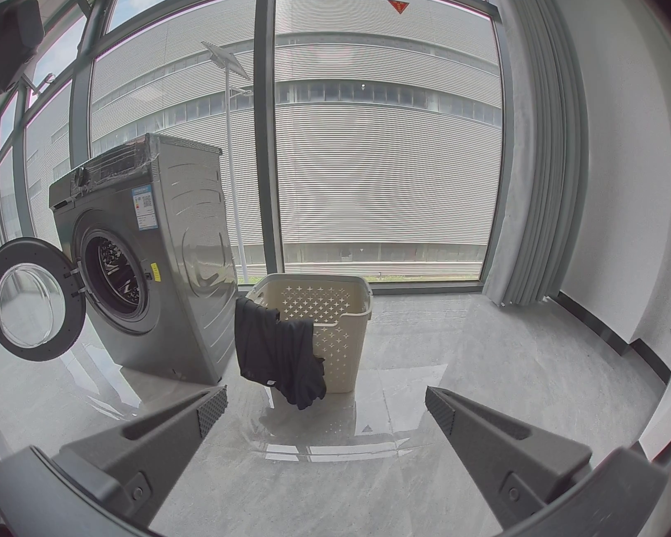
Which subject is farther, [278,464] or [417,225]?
[417,225]

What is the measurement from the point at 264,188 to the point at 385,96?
0.83m

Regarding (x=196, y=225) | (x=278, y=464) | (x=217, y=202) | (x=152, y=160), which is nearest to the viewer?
(x=152, y=160)

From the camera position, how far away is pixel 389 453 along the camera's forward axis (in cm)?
47.5

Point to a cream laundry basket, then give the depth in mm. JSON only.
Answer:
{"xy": [345, 296], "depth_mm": 784}

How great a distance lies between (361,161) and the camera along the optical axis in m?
1.13

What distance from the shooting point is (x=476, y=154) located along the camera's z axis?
44.53 inches

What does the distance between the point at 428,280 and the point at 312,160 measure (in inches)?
42.56

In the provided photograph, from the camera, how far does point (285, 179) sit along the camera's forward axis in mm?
1137

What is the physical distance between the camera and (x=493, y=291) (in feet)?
3.98

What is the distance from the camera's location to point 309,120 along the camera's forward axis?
102.3 cm

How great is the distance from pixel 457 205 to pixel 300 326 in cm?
125.8

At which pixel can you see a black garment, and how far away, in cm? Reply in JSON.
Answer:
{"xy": [279, 352], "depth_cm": 54.8}

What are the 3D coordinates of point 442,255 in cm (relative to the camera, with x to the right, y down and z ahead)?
(72.7, -9.1, 138.3)

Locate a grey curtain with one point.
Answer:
[540,172]

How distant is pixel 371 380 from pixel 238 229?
1058mm

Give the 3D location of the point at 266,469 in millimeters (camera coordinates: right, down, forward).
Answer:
(-180, 543, 417)

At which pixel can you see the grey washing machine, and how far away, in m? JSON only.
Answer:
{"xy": [188, 238], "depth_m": 0.545}

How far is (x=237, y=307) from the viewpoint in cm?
54.7

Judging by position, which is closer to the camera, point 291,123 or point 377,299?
point 291,123

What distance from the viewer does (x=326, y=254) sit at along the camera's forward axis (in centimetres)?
132.8
